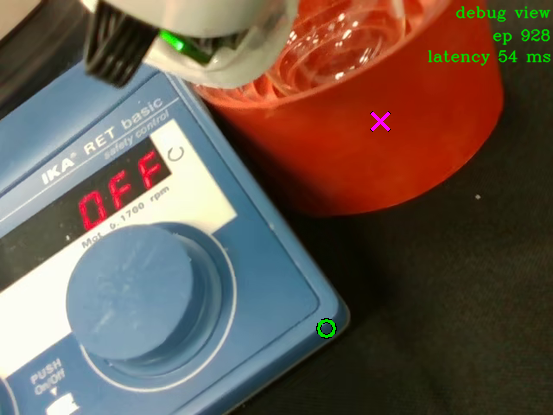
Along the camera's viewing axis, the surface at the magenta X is 14.3cm out.
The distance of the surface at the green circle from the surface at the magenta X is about 5.9cm.
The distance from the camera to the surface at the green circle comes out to 11.7cm.
